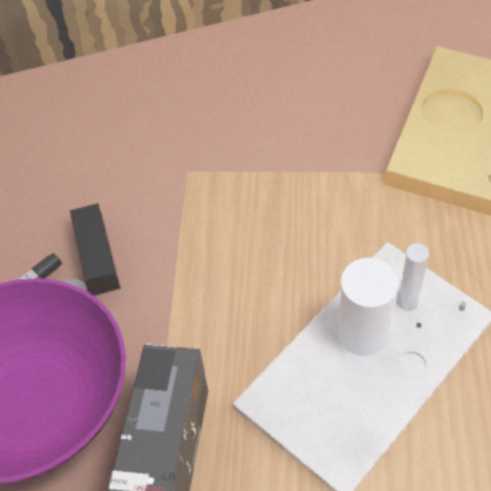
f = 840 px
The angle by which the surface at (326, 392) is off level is 0 degrees.
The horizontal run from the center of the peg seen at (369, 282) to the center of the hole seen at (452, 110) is 22.3 cm.
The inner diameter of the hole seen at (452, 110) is 5.3 cm.
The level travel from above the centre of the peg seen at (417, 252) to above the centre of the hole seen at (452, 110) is 18.9 cm.
